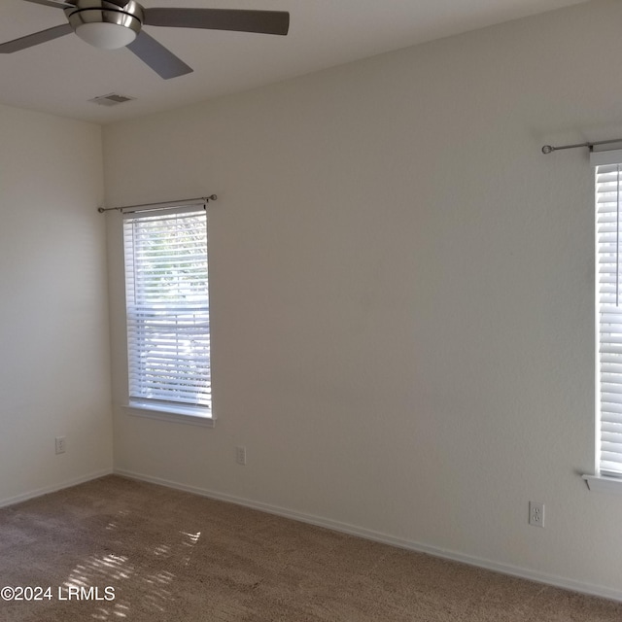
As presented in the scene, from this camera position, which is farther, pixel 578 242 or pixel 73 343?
pixel 73 343

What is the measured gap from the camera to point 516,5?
2.63 meters

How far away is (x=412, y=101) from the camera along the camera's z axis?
3.11 m

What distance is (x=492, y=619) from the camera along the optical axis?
2508mm

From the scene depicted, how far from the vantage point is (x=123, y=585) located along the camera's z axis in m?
2.86

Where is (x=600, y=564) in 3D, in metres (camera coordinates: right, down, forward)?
(1.33, 1.16, 2.68)

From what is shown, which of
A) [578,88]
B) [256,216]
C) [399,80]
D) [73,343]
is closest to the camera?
[578,88]

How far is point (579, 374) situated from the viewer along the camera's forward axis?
8.86 feet

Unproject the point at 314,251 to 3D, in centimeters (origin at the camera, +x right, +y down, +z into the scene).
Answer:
(2, -36, 350)

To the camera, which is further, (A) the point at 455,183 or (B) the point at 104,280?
(B) the point at 104,280

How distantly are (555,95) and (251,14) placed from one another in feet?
5.05

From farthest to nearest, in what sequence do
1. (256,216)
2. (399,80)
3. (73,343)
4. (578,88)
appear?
(73,343) → (256,216) → (399,80) → (578,88)

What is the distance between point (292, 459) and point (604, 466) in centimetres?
178

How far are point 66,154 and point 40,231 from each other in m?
0.64

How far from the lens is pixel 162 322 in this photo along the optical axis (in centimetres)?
433

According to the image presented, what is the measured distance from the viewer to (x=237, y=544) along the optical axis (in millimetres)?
3283

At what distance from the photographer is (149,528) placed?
3541mm

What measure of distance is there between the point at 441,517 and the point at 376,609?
0.69m

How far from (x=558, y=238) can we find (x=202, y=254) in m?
2.33

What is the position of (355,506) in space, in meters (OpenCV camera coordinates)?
(0.26, 1.15, 3.40)

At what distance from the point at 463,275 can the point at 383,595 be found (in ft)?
5.24

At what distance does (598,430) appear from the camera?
2.68 metres

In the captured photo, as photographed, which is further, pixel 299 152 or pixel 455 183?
pixel 299 152
